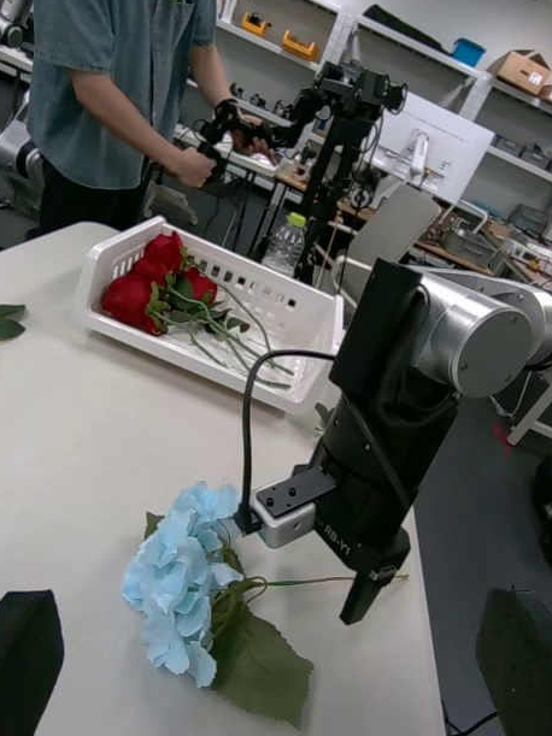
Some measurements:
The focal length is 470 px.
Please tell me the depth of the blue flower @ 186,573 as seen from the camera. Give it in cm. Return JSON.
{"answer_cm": 33}
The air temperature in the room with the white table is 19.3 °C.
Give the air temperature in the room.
The air temperature in the room is 19.3 °C.
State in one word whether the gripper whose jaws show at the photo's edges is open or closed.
Open
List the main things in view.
In view are a robot arm, a blue flower, red flowers in a white basket, a bottle, a table, a person, black equipment, a monitor and shelves.
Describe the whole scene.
A robot arm reaches over a pale table where a light blue artificial-looking flower with green leaves is lying. Behind it, a white plastic basket holds red flowers with green stems. In the background, a person in a short-sleeved shirt handles black equipment in a room with shelves and a monitor.
